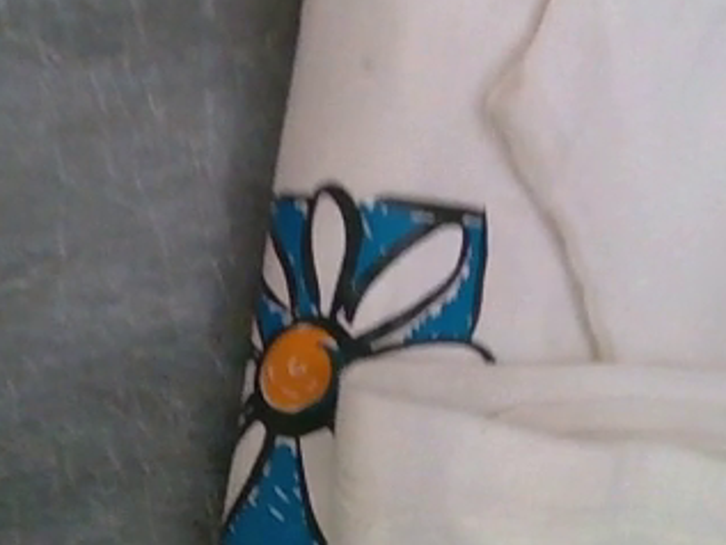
The cloth seen at 635,129 is at a depth of eight inches.
The range from the camera to the point at 399,120 is seven inches.
The range from the camera to the point at 62,518 is seven inches.
The z-distance from the camera to the point at 596,365 is eight inches.
Relative to the camera, the point at 472,76 sits at a depth of seven inches.
In this image, the depth of the point at 182,543 is roughly seven inches.
From the viewpoint of this photo, the point at 211,40 is seven inches away.
